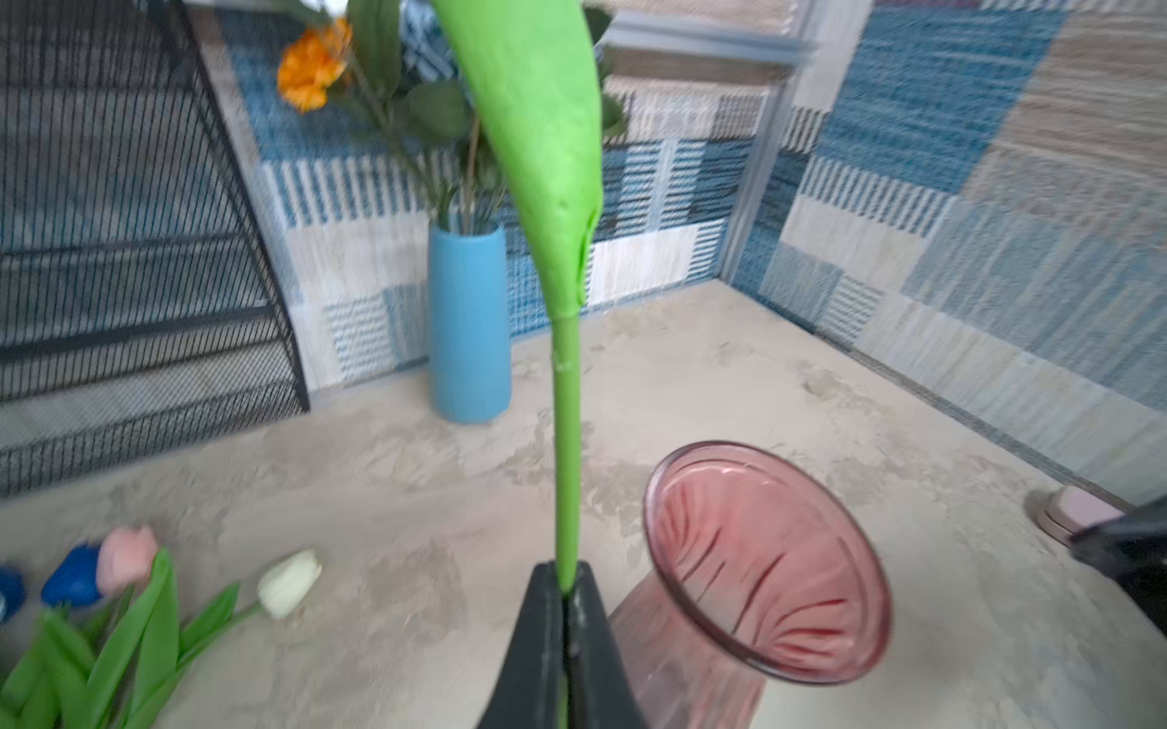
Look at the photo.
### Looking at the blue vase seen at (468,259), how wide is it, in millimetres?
Around 79 millimetres across.

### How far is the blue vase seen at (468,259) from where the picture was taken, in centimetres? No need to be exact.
About 38 centimetres from the camera.

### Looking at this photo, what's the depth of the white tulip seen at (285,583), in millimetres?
Roughly 325 millimetres from the viewpoint.

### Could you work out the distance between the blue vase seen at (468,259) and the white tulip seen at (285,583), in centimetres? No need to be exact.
The distance is about 29 centimetres.

